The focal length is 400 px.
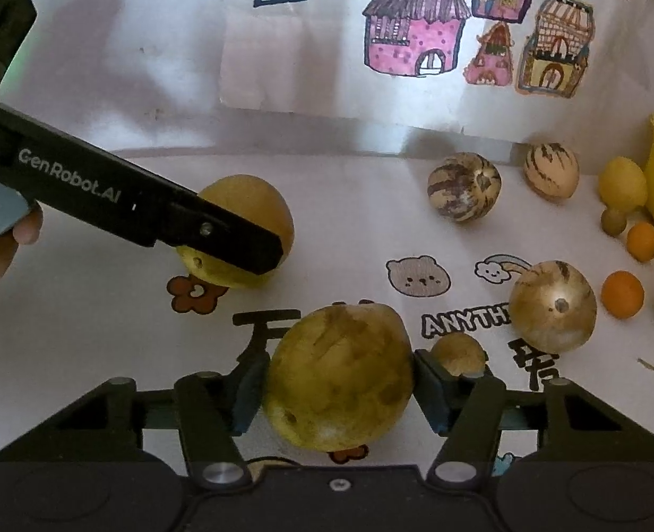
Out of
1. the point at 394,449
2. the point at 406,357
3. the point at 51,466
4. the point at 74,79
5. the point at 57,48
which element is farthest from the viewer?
the point at 74,79

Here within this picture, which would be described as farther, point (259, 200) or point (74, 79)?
point (74, 79)

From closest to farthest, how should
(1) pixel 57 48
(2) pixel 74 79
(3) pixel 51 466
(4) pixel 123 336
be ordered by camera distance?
(3) pixel 51 466 → (4) pixel 123 336 → (1) pixel 57 48 → (2) pixel 74 79

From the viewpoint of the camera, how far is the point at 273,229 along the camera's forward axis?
17.6 centimetres

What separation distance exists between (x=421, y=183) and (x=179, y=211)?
220 mm

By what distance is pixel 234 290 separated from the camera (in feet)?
0.656

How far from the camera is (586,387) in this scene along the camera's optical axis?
7.01 inches

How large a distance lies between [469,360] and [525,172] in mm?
234

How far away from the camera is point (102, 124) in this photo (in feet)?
0.831

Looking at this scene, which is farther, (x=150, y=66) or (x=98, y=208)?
(x=150, y=66)

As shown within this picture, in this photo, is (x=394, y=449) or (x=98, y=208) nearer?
(x=98, y=208)

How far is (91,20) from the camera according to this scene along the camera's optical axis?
19.7 cm

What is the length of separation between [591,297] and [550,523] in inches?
6.75

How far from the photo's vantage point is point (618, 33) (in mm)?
252

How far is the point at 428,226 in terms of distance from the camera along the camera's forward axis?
0.263 meters

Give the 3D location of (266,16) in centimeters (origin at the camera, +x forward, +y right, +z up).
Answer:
(22.4, -4.2, 16.6)

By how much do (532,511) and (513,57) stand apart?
1.071 feet

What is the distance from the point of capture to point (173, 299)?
0.191m

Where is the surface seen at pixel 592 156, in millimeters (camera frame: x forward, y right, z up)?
(354, 292, 121)

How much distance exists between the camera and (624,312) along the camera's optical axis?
21.0cm

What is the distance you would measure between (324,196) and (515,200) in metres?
0.167

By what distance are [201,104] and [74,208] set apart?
199mm

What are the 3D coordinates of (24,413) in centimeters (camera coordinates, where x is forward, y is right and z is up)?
(13.1, -13.7, -6.6)
